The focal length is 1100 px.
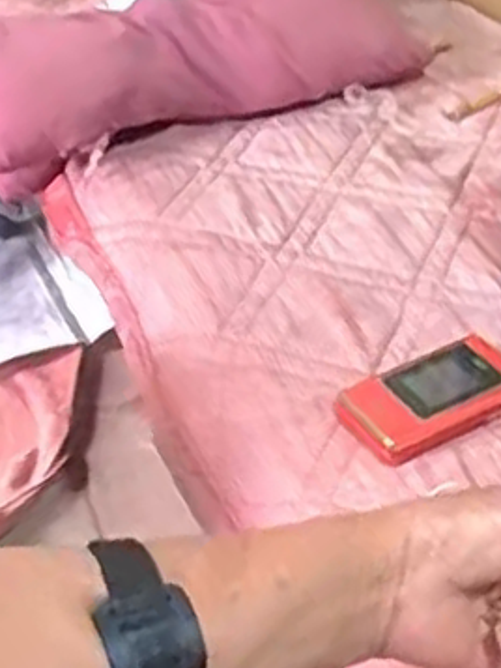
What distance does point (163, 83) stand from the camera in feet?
2.883

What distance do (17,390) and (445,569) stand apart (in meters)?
0.969

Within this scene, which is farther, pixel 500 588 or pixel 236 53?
pixel 236 53

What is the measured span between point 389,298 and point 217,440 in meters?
0.157

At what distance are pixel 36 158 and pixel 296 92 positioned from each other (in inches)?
8.84

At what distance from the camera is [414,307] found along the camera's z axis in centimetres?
71.8

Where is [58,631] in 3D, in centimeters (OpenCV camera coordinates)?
(-6.6, 10.2, 38.2)

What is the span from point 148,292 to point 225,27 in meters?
0.287

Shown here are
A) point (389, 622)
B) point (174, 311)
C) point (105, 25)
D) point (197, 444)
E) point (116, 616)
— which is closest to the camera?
point (116, 616)

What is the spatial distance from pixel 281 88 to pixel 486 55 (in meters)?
0.189

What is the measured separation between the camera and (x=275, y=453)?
619 millimetres

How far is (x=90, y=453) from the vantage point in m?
1.293

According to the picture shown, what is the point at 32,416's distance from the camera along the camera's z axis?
4.315 feet

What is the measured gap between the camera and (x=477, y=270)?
0.746 metres

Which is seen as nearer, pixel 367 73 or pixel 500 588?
pixel 500 588

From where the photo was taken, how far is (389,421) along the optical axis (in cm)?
61.9

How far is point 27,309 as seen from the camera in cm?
144.2

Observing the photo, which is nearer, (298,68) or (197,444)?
(197,444)

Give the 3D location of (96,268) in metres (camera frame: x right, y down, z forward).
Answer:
(-0.117, -0.050, 0.830)

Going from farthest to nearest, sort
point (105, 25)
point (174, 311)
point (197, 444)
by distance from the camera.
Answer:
point (105, 25) > point (174, 311) > point (197, 444)

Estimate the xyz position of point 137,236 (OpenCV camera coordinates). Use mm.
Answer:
(-83, -72, 804)

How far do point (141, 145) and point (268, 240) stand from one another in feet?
0.538

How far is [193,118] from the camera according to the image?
35.33 inches
